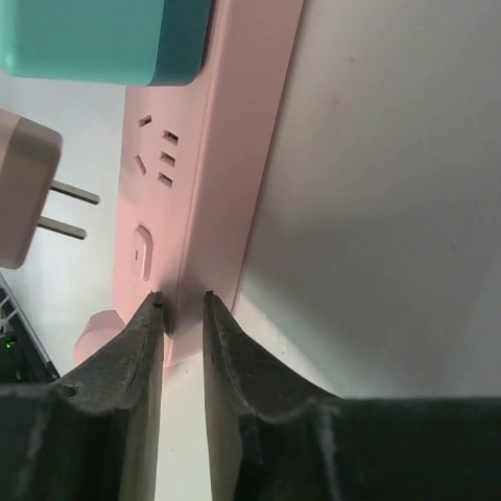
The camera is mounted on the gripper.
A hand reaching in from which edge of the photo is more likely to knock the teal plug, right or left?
Left
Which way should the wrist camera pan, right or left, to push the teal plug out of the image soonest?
Right
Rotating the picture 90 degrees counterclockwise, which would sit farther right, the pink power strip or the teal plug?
The pink power strip
